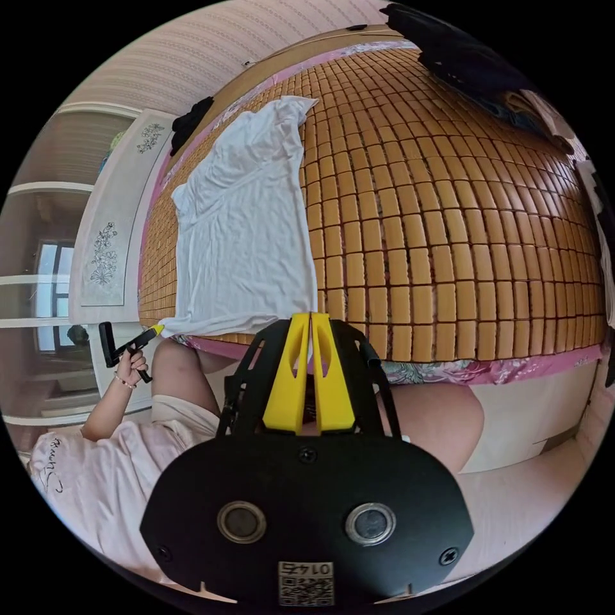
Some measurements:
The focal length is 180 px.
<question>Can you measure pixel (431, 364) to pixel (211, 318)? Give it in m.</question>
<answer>0.327</answer>
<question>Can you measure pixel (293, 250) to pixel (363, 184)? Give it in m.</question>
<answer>0.111</answer>
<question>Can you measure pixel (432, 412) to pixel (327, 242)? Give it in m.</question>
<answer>0.204</answer>
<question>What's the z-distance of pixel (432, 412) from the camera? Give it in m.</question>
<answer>0.133</answer>
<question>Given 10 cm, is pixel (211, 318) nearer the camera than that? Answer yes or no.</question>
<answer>No</answer>
